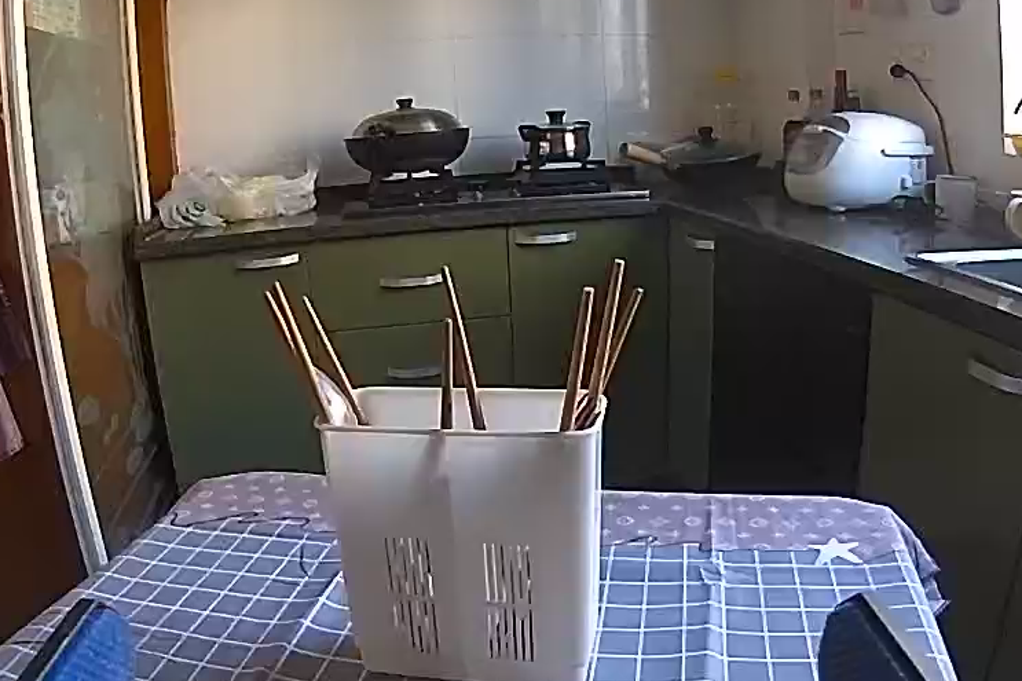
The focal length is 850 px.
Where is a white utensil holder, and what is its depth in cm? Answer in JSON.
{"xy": [469, 535], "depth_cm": 42.4}
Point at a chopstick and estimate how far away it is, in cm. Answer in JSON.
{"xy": [568, 423], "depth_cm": 40.7}
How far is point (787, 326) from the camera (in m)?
1.452
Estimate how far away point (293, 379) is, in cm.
201.4
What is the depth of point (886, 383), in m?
1.140
